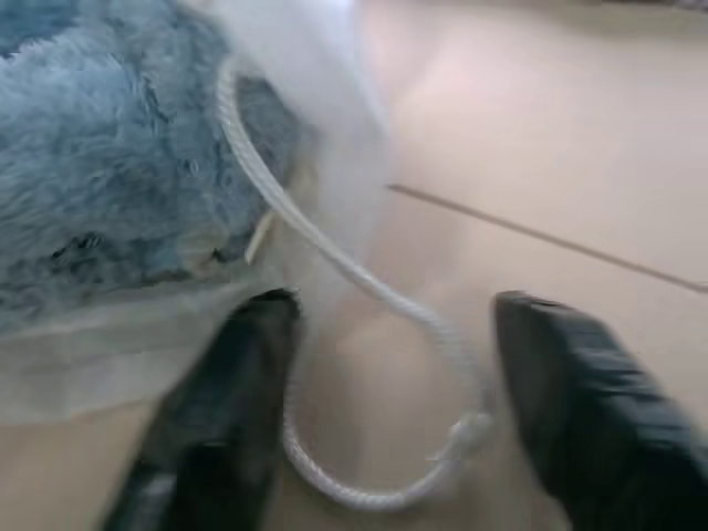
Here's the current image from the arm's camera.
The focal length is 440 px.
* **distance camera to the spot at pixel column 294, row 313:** 9.1 centimeters
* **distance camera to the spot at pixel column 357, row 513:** 7.8 centimeters
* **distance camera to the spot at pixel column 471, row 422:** 8.5 centimeters
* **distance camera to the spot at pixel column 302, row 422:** 10.2 centimeters
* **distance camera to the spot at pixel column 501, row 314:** 9.8 centimeters
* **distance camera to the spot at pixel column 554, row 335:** 7.8 centimeters
